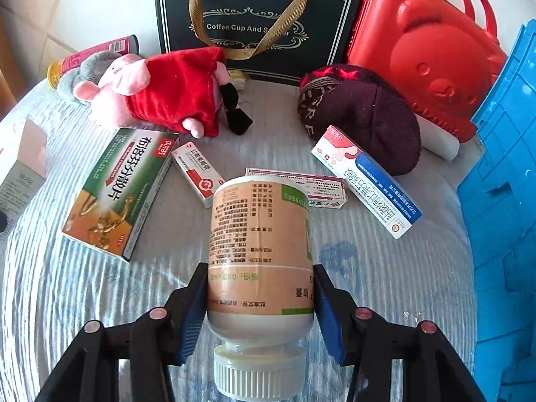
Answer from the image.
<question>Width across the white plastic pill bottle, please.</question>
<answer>5 cm</answer>
